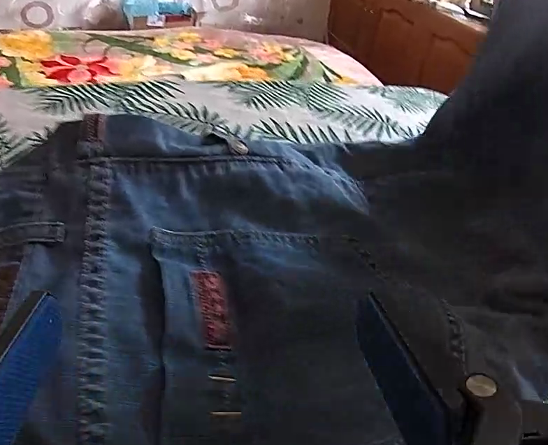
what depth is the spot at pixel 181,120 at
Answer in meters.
~0.39 m
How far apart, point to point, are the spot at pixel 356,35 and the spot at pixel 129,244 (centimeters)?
~212 cm
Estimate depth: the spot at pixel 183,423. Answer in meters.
~0.16 m
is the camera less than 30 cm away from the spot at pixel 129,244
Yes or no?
yes
